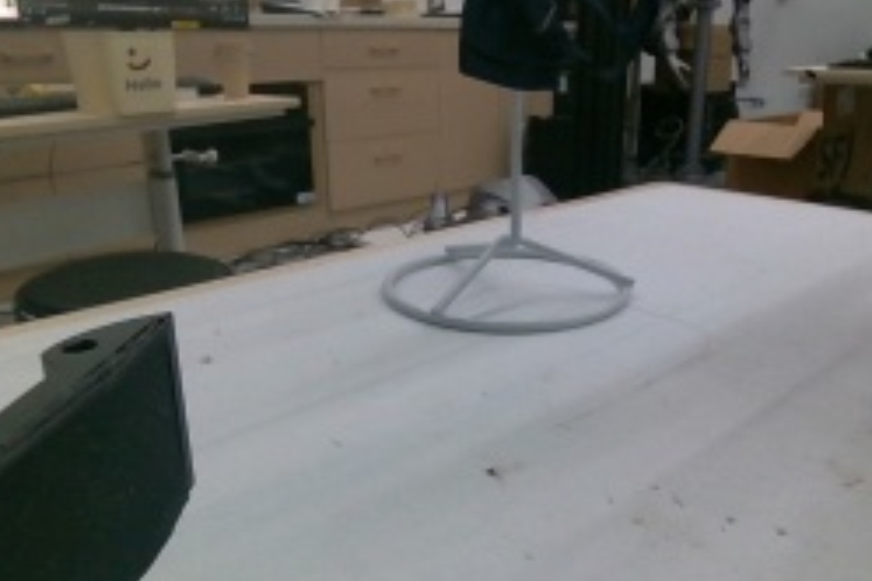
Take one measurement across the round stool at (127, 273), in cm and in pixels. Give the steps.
True size ~ 28.3 cm
Endpoints: (15, 299), (203, 257)
Size in the image = sqrt((203 - 15)**2 + (299 - 257)**2) = 193 px
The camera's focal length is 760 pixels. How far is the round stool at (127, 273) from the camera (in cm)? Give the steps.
Depth = focal length * true size / size in the image = 760 * 28.3 / 193 = 111.4 cm
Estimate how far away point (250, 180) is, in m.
2.759
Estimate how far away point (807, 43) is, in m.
3.760
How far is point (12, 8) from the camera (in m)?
1.549
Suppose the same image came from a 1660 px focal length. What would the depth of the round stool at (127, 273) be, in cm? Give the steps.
Depth = focal length * true size / size in the image = 1660 * 28.3 / 193 = 243.4 cm
